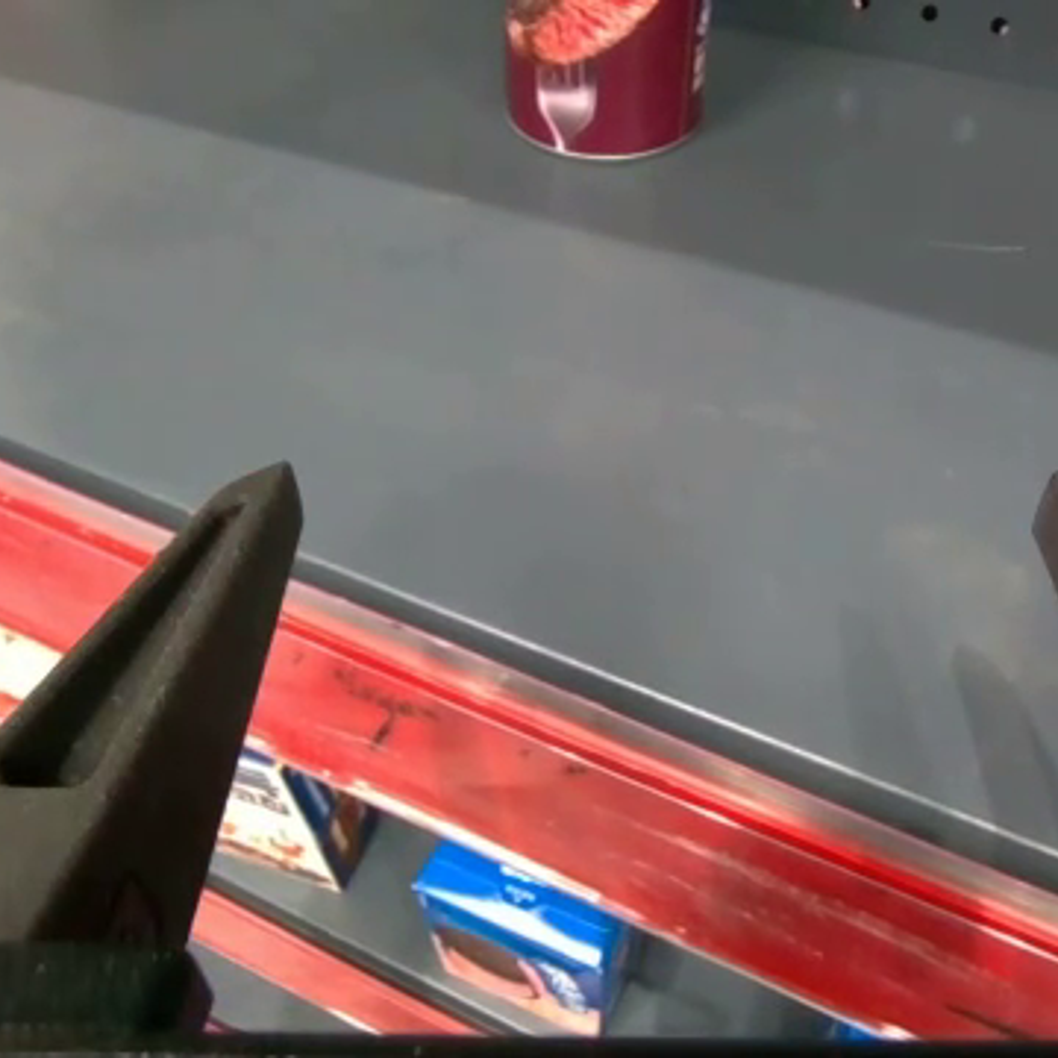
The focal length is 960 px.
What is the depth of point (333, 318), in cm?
22.6
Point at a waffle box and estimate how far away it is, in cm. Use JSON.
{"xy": [530, 941], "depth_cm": 41.6}
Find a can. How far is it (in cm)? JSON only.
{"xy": [601, 54], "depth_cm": 26.1}
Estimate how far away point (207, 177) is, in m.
0.261
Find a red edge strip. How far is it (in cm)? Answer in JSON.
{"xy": [392, 715], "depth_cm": 17.8}
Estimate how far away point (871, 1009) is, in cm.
16.3
